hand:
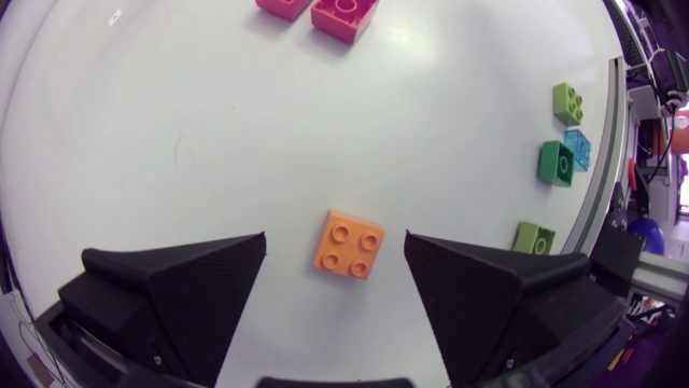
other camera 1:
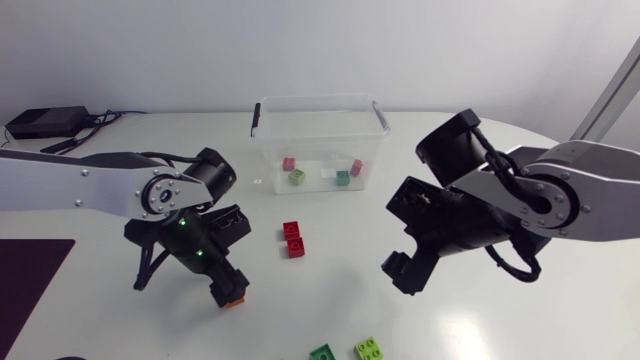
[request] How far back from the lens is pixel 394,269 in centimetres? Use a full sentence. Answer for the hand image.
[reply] The distance between the lens and pixel 394,269 is 14.8 centimeters.
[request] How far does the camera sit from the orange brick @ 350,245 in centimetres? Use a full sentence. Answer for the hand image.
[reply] By my estimate, the orange brick @ 350,245 is 12.7 centimeters from the camera.
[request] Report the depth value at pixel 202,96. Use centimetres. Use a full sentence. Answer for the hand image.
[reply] The depth of pixel 202,96 is 13.9 centimeters.
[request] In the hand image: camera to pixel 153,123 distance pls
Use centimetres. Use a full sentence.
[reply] Pixel 153,123 is at a depth of 13.7 centimeters.
